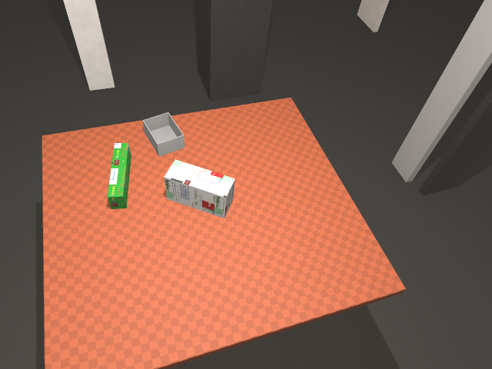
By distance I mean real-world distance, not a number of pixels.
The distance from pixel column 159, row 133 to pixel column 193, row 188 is 13.2 inches.
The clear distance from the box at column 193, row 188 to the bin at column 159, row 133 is 4.6 inches.
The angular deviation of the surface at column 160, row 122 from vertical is 0 deg.
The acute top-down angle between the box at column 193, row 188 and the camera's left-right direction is 19 deg.
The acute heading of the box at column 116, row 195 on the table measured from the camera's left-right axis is 83 deg.
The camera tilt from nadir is 39 deg.
